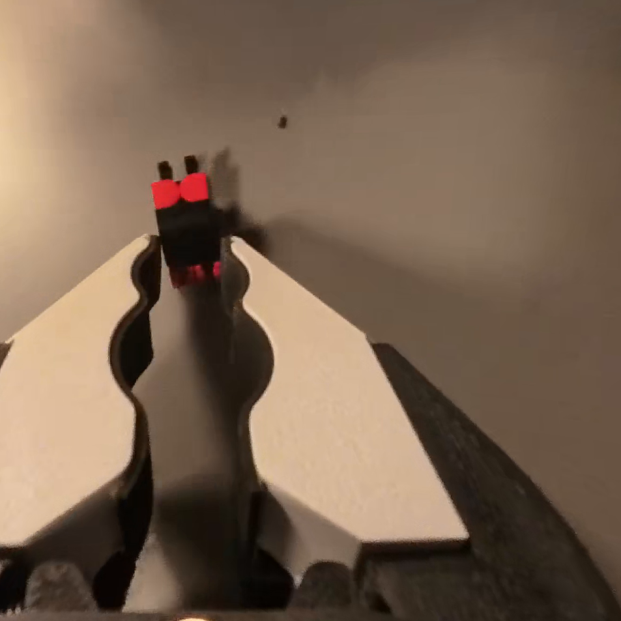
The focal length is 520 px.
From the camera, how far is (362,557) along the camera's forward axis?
67 millimetres

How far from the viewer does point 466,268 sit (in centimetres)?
15.6

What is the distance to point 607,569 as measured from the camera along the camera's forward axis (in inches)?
5.38

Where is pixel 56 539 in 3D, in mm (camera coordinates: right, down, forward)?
(-31, 28, 60)

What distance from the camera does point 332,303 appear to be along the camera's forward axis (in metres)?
0.152

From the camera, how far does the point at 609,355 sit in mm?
151

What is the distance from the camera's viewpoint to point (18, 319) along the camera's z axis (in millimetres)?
146

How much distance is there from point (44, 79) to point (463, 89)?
140 mm

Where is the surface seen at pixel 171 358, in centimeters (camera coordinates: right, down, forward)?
(-4.1, 1.3, 14.5)

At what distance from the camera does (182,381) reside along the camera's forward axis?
0.471ft

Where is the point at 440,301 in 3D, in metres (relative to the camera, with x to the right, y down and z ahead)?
(0.033, -0.003, 0.153)

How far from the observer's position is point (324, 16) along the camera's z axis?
18.0cm

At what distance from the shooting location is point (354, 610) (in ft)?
0.199
